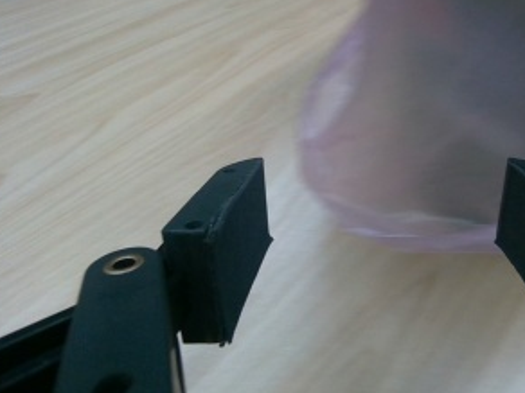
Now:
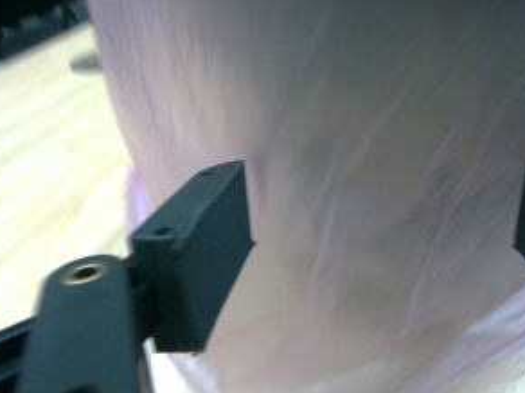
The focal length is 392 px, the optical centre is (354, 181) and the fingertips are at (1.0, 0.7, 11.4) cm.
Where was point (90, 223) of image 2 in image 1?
[240, 66]
